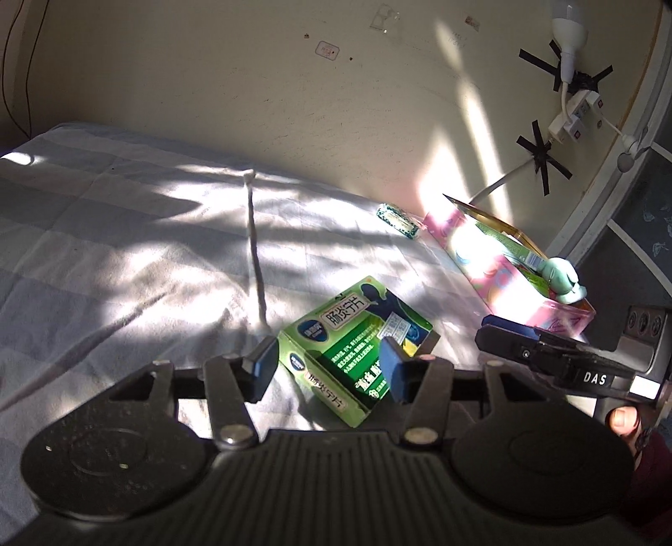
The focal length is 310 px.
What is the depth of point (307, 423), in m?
0.181
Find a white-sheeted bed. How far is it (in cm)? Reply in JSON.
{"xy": [125, 251], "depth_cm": 22.3}
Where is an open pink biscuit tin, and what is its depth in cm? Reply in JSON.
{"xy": [504, 273], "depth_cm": 39.0}
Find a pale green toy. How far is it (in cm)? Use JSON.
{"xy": [564, 280], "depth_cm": 41.6}
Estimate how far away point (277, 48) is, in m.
0.375
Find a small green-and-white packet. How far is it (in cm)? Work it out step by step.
Pixel: (397, 220)
Edge pixels: (379, 206), (417, 233)
Size in pixels = sqrt((417 - 379)**2 + (233 - 206)**2) = 47 px
True size ~ 7.4 cm
Distance = focal length * true size / size in pixels = 310 * 7.4 / 47 = 48.8 cm
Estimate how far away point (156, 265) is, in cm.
22.8
